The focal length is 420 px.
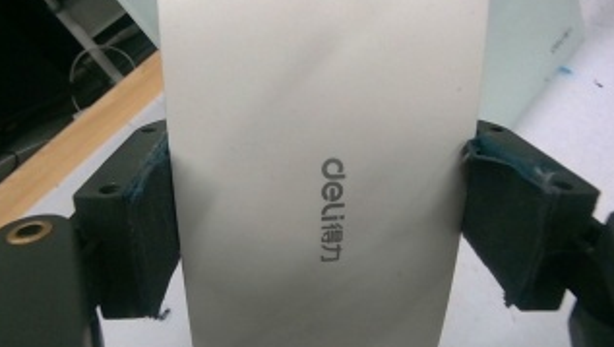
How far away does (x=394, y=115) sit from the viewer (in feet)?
0.294

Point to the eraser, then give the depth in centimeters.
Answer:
(322, 136), 8.9 centimeters

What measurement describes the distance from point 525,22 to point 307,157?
205mm

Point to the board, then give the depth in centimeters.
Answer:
(533, 30), 24.0 centimeters

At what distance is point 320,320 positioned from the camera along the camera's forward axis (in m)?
0.103

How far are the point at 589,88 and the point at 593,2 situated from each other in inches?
3.07

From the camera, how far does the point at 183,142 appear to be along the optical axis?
0.086m

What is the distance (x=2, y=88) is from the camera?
147.2cm

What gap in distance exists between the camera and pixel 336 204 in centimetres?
9.4

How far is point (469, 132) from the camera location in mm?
94

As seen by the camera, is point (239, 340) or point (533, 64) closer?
point (239, 340)

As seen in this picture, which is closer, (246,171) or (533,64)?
(246,171)

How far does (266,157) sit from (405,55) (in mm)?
36

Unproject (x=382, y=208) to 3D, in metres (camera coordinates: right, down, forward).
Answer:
(0.017, 0.008, 0.095)

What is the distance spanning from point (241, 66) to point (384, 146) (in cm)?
3.4

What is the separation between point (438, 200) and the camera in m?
0.097

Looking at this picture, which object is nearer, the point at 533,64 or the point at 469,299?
the point at 469,299

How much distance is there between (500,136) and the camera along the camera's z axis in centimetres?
9.5

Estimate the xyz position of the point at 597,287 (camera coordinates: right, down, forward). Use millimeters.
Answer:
(48, 19, 70)
